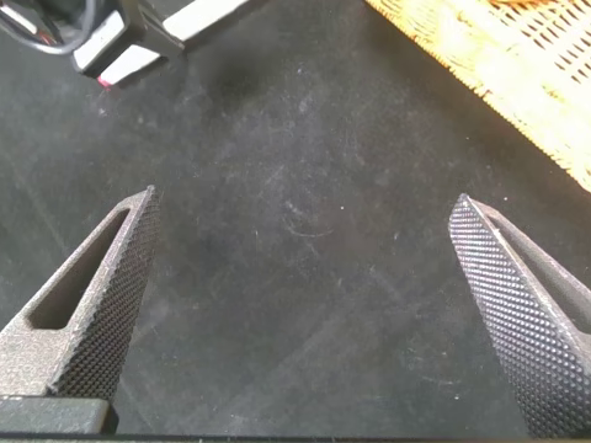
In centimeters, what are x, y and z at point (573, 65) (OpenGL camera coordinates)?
(17.4, 9.8, -25.9)

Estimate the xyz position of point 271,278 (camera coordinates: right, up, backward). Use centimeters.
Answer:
(-1.7, -4.1, -28.7)

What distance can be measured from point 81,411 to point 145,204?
2.69 inches

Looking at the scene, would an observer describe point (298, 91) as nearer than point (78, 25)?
No

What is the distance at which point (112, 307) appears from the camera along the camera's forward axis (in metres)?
0.10

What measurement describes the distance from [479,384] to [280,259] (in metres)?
0.15

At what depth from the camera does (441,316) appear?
10.34 inches

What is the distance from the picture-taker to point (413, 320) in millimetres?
265

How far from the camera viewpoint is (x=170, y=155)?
0.31 metres

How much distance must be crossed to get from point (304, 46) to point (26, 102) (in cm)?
25.7

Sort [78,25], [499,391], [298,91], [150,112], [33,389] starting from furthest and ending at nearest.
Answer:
1. [150,112]
2. [298,91]
3. [499,391]
4. [78,25]
5. [33,389]

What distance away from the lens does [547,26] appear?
263 mm

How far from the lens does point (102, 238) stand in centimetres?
10.7

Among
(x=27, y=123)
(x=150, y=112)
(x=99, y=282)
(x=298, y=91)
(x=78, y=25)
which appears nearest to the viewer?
(x=99, y=282)

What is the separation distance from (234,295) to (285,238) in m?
0.06

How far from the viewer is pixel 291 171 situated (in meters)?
0.29

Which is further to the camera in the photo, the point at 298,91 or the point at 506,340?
the point at 298,91

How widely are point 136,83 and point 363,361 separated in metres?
0.28

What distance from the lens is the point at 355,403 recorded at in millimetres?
266

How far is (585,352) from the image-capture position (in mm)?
83

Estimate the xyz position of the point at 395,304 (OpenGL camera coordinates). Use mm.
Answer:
(66, -55, -268)

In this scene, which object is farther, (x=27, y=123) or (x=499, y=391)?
(x=27, y=123)

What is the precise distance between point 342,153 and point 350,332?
12.5cm
